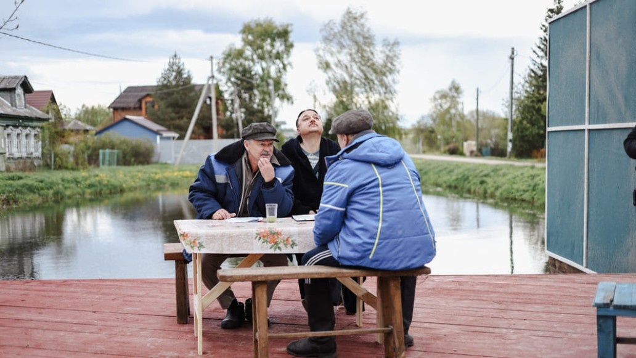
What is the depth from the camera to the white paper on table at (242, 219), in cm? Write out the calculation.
Edges: (224, 220), (263, 219)
Physical size parallel to the image plane ≈ 21.8 cm
Size in the image = √((263 - 224)² + (220 - 219)²) = 39 px
Focal length ≈ 760 px
Distance = focal length × physical size / size in the image = 760 × 21.8 / 39 = 424.8 cm
